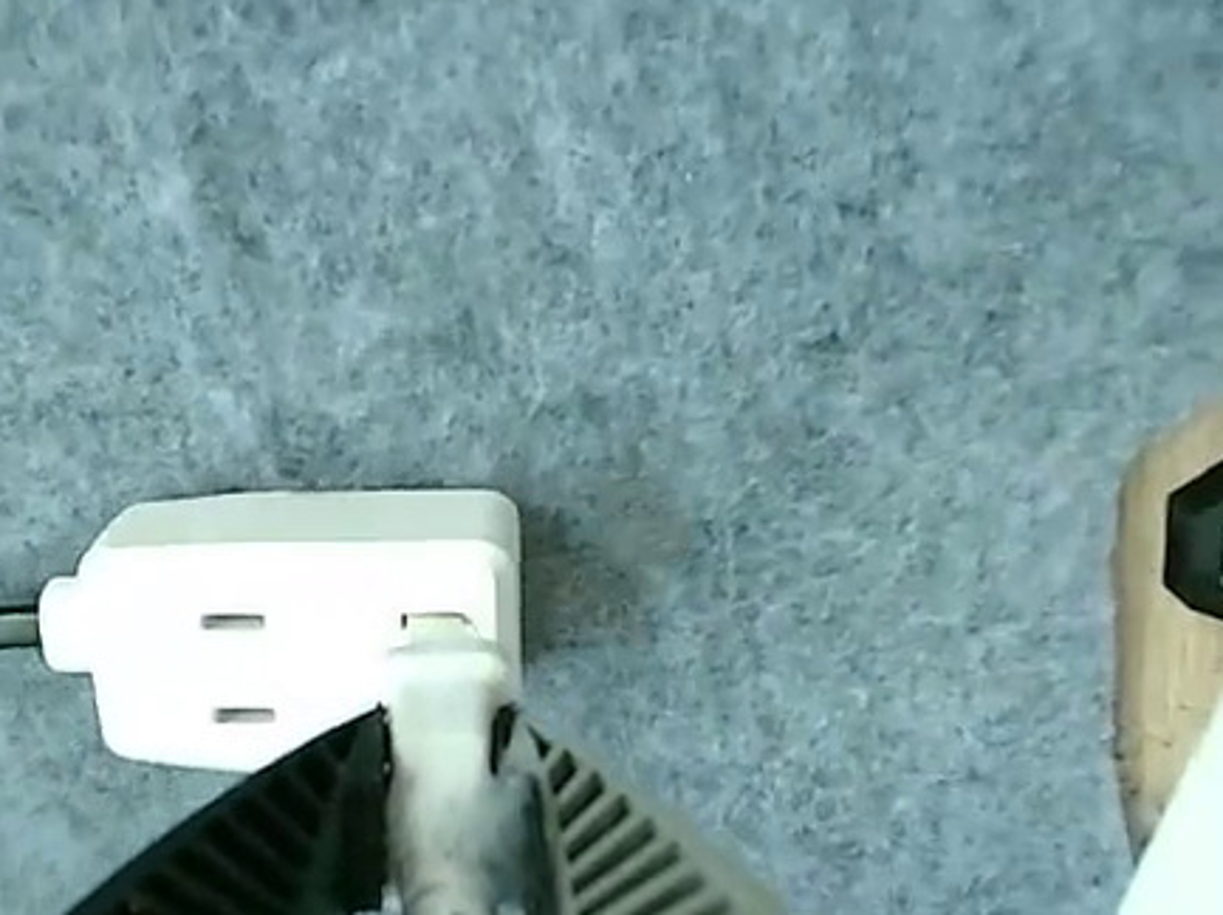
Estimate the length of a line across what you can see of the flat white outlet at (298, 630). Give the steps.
Actual size ≈ 5.6 cm
Edges: (41, 636), (521, 626)
Apparent size = sqrt((521 - 41)^2 + (636 - 626)^2) = 480 px
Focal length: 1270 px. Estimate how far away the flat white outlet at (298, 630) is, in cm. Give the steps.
Distance = focal length * actual size / apparent size = 1270 * 5.6 / 480 = 14.8 cm
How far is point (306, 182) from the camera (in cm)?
14.0
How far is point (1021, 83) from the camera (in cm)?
13.2
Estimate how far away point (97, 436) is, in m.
0.15
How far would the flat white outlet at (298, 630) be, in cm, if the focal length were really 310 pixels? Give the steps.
Distance = focal length * actual size / apparent size = 310 * 5.6 / 480 = 3.6 cm
